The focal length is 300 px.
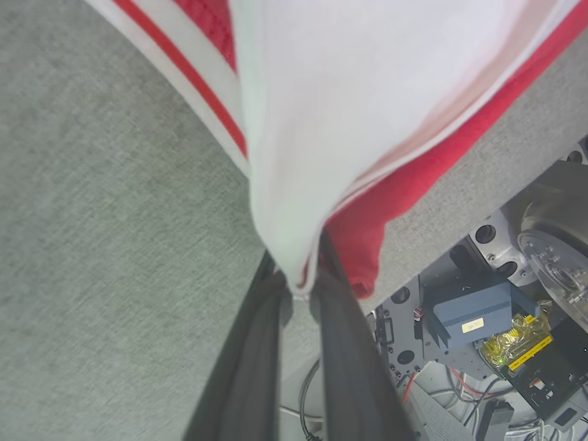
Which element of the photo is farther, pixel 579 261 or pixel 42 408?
pixel 579 261

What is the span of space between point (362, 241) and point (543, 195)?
33.9 centimetres

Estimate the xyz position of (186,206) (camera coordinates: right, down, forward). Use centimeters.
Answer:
(-3.8, -0.5, 10.9)

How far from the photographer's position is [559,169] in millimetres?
325

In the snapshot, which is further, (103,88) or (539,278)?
(539,278)

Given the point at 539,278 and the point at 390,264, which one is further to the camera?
the point at 539,278

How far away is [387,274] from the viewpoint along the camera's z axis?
5.95 inches

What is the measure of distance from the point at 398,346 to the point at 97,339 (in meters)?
0.423

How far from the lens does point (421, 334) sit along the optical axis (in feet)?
1.453

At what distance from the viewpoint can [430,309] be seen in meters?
0.418

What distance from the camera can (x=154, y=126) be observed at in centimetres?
9.6

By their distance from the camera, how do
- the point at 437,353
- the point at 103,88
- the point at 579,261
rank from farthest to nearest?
the point at 437,353 > the point at 579,261 > the point at 103,88

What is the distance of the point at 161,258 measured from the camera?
0.384ft

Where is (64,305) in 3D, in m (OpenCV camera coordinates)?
(-0.088, 0.033, 0.120)

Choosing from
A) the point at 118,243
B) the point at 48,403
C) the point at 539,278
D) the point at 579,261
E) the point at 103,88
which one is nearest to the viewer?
the point at 103,88

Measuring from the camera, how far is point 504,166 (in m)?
0.132

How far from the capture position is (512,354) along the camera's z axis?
482mm

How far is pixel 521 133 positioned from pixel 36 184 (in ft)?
0.622

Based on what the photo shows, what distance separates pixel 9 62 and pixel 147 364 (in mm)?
123

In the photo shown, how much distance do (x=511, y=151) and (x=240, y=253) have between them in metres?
0.130

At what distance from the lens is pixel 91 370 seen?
13.6 centimetres

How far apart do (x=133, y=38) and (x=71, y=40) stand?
0.66 inches

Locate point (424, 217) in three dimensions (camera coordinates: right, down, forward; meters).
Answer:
(0.062, -0.002, 0.137)
